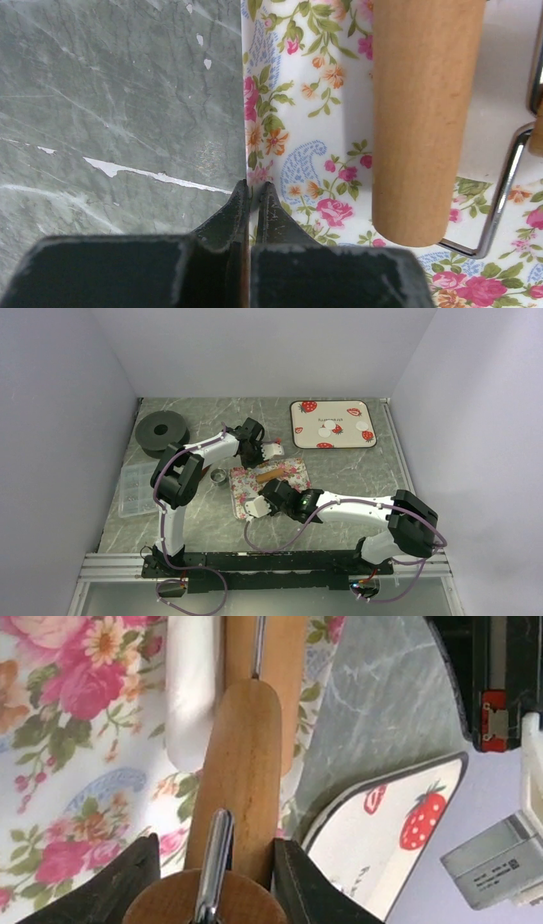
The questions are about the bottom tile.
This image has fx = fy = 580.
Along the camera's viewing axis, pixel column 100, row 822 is 242 mm out.
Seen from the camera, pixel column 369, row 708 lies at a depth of 386 mm.
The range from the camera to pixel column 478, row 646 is 193 mm.
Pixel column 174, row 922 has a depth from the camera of 97 mm.
